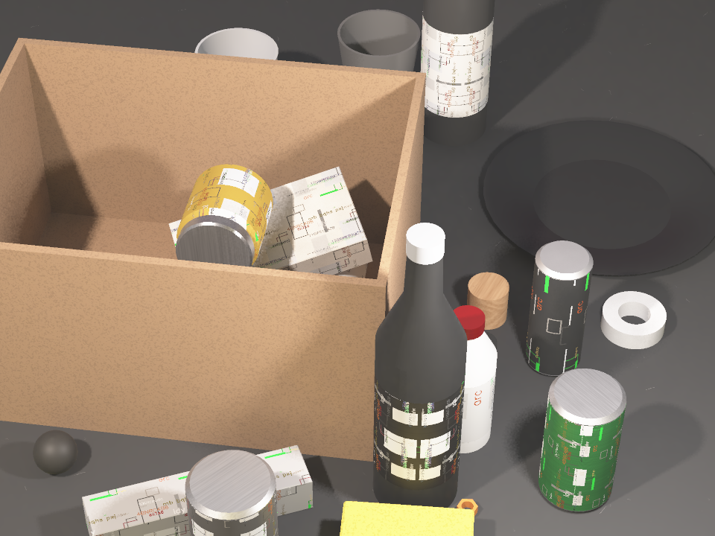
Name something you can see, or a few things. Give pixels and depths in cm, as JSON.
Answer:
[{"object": "can", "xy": [581, 439], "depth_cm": 140.3}, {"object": "bottle", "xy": [419, 383], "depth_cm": 134.8}]

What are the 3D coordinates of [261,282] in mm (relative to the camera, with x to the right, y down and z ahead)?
(-80, 12, 1381)

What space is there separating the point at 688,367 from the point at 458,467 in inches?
11.06

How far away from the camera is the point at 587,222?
68.97 inches

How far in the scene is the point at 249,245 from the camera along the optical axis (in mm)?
1484

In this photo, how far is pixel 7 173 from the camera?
5.263ft

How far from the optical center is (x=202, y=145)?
1.671m

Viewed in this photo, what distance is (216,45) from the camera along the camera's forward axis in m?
1.839

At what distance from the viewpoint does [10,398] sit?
152.6 centimetres

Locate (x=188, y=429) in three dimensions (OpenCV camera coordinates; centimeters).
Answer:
(-15.5, 14.8, 152.1)

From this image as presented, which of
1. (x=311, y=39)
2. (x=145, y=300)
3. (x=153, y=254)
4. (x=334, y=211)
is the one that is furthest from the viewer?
(x=311, y=39)

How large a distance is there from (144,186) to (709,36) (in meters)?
0.735

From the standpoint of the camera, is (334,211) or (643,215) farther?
(643,215)

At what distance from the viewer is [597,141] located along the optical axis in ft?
6.044

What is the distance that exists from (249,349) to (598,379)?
0.989ft

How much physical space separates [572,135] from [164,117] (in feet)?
1.549

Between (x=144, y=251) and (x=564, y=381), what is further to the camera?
(x=144, y=251)

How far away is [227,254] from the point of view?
4.890 ft
